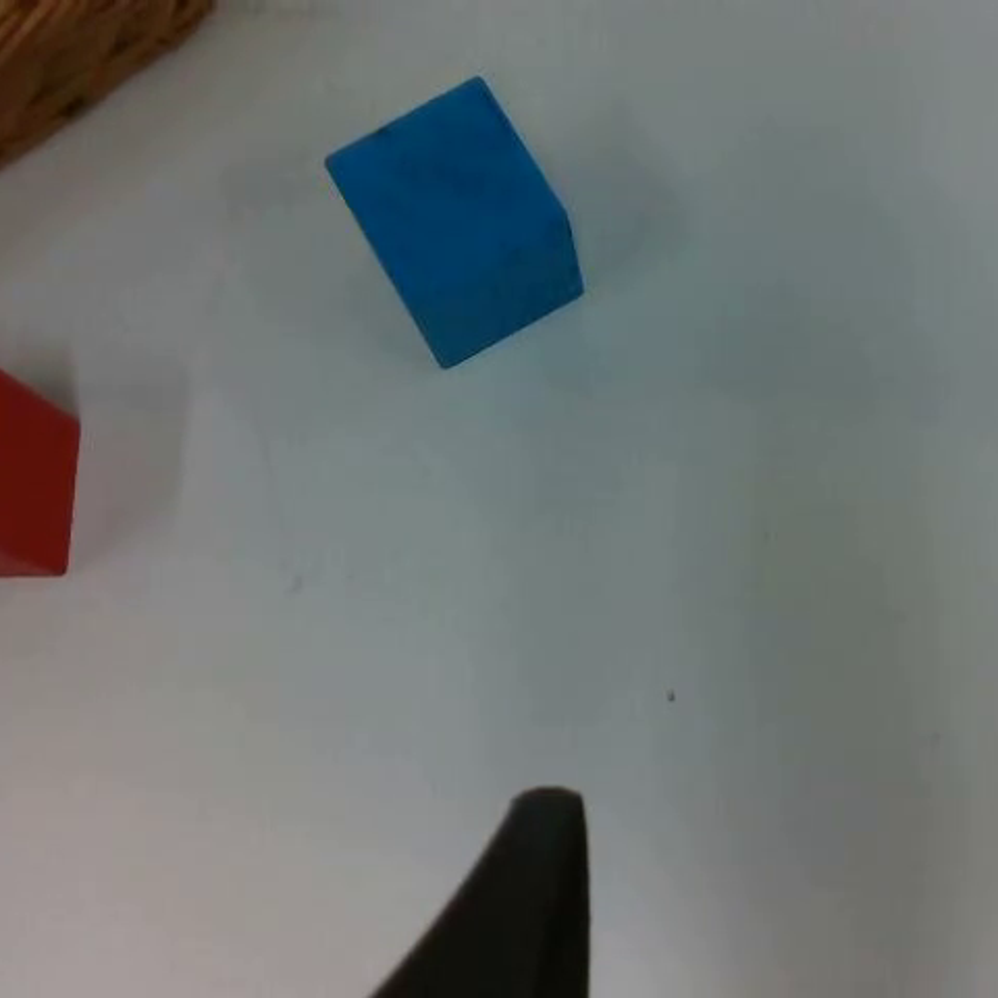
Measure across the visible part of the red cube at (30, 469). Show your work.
True span ≈ 5.4 cm
Opposite edges: (30, 383), (30, 576)
Apparent span = 576 - 383 = 193 px
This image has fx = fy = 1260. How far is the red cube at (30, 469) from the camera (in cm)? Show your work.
Distance = focal length × true span / apparent span = 1260 × 5.4 / 193 = 35.3 cm
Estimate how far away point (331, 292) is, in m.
0.391
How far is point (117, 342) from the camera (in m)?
0.389
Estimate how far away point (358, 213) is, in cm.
34.4
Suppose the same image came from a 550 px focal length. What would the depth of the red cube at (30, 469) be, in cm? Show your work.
Distance = focal length × true span / apparent span = 550 × 5.4 / 193 = 15.4 cm
